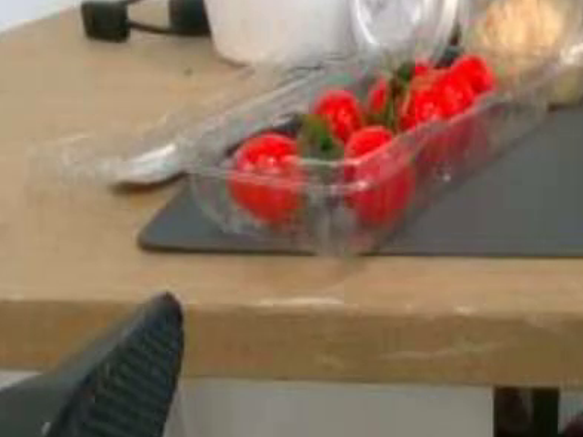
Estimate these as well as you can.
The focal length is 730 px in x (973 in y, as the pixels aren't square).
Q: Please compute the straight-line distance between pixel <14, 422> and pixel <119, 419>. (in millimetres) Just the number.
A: 15
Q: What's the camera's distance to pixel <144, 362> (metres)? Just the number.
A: 0.110
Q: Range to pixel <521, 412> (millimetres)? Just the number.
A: 1273
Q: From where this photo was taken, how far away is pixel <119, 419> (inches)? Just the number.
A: 4.0
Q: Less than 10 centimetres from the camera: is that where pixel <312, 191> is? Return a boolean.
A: false
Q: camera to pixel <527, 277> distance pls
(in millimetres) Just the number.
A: 238
